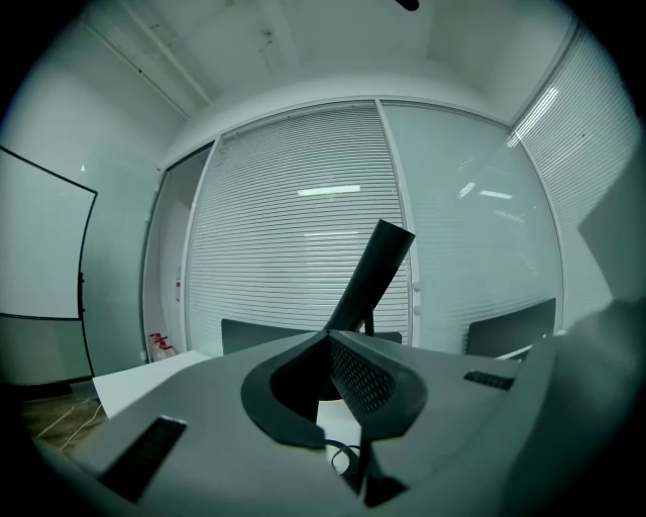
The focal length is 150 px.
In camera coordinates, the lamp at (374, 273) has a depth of 16.0 centimeters.
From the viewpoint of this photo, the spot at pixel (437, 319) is 52.9 centimeters away.
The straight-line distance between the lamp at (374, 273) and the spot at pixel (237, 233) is 76.8 centimeters.
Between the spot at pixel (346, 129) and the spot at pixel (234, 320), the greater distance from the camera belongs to the spot at pixel (346, 129).
